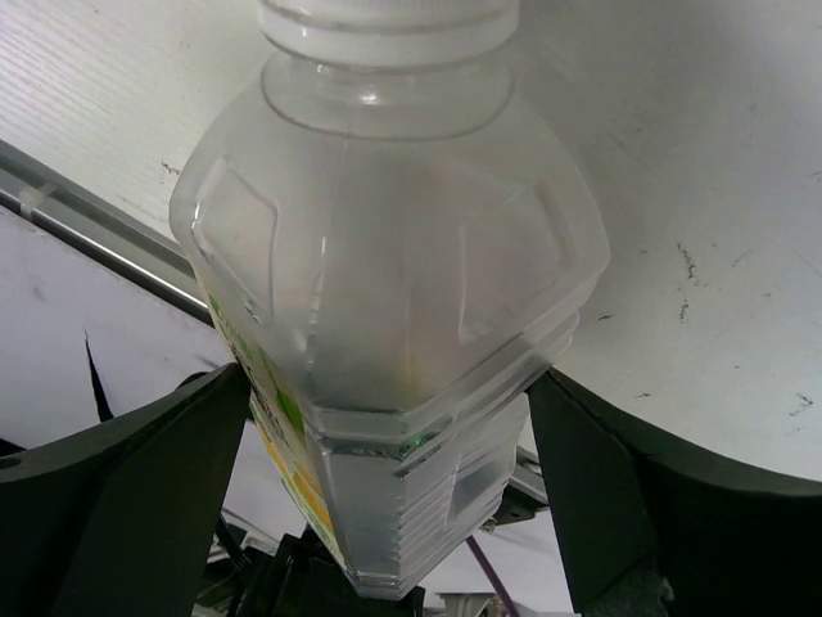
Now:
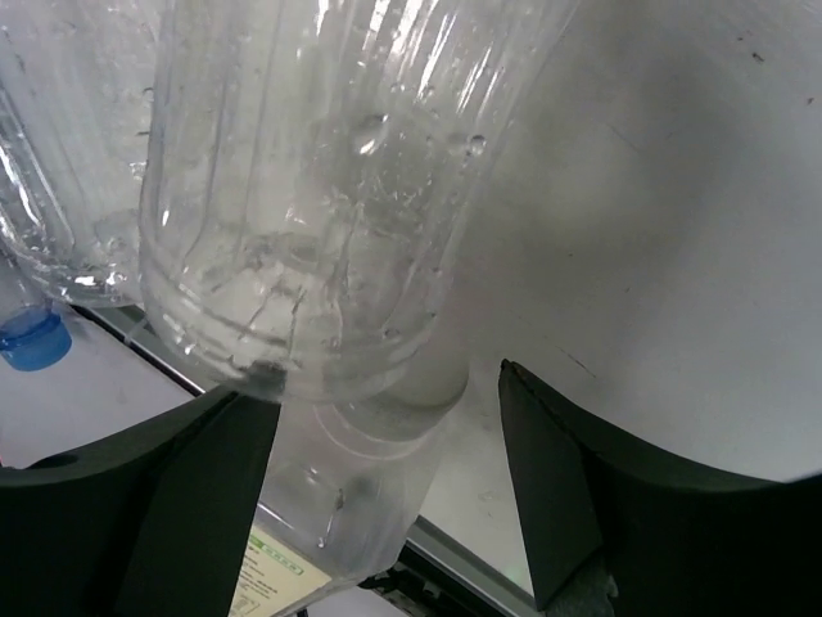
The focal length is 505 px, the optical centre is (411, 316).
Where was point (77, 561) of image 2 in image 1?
on the gripper
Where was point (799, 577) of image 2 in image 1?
on the gripper
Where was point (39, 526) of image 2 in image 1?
on the gripper
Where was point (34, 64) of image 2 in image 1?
out of view
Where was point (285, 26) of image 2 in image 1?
out of view
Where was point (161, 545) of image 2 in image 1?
on the gripper
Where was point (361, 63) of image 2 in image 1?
out of view
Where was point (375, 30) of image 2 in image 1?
out of view
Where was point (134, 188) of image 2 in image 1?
out of view
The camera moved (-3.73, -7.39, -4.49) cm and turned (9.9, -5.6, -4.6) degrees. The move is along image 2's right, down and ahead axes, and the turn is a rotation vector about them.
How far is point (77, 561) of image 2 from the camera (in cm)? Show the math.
Same point in image 1: it moves with the camera, so can't triangulate
Depth ≈ 6.0 cm
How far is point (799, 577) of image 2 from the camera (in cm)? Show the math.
Same point in image 1: it moves with the camera, so can't triangulate
Depth ≈ 4.1 cm
